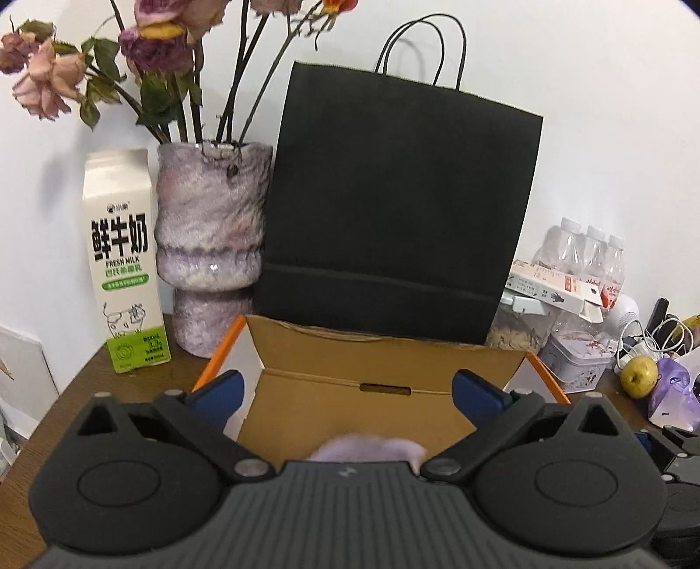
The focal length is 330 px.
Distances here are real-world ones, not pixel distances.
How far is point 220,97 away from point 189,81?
0.152 meters

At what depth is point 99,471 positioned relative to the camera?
45 mm

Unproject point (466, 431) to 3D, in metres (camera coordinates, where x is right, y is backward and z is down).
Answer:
(0.125, -0.309, 0.148)

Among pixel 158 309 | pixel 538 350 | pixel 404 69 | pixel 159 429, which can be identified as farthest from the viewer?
pixel 538 350

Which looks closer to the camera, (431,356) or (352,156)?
(352,156)

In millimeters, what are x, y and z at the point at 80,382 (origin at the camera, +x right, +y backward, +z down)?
(-300, -264, 101)

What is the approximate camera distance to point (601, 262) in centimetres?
42.4

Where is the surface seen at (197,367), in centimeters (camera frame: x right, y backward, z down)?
(-17.4, -34.1, 8.7)

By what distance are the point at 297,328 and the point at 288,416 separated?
0.090 meters

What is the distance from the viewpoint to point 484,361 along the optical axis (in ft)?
1.126

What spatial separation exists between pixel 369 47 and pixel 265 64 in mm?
131

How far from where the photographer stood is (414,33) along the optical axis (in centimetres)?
31.2

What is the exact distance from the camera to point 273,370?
0.351 m

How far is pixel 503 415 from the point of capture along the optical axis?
80 millimetres

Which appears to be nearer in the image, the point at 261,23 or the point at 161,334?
the point at 261,23

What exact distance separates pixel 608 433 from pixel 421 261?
26.4cm

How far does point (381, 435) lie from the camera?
297 millimetres

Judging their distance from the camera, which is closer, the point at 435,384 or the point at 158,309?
the point at 158,309

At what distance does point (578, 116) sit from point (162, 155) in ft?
1.815

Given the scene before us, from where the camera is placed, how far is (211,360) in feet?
0.817

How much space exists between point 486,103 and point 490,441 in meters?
0.300

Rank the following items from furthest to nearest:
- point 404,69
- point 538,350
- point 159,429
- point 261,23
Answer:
point 538,350 > point 404,69 > point 261,23 > point 159,429

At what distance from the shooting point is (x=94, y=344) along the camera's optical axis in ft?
1.585
